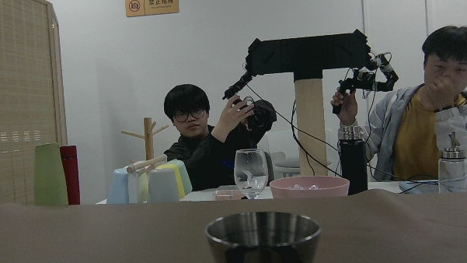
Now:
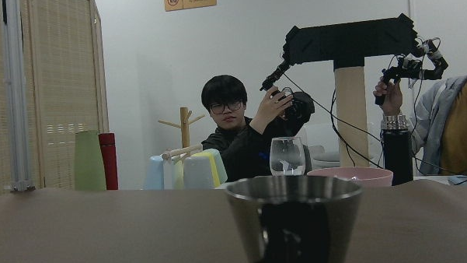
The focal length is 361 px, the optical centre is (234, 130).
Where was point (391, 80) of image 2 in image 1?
[347, 90]
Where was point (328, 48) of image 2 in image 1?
[288, 61]
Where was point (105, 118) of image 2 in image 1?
[63, 126]
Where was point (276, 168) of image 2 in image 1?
[240, 178]
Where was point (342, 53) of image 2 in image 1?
[301, 65]
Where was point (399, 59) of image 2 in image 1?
[355, 71]
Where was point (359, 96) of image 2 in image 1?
[318, 106]
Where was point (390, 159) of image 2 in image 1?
[346, 168]
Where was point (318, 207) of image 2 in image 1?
[286, 248]
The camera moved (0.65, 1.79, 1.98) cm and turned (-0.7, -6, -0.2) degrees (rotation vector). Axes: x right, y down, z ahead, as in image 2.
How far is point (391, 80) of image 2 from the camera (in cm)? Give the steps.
In image 1: (347, 90)
Lens distortion: small
With the camera's turn undone = (347, 90) rotated by (0.7, 6, 0.2) degrees = (390, 84)
Disparity in y = 84 - 80 = 4 px, too small to triangulate
Estimated depth ≈ 134.2 cm
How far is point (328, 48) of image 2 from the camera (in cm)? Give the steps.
In image 1: (288, 61)
Lens distortion: small
With the camera's turn undone = (288, 61) rotated by (0.7, 6, 0.2) degrees = (328, 55)
Disparity in y = 55 - 48 = 7 px, too small to triangulate
Estimated depth ≈ 124.7 cm
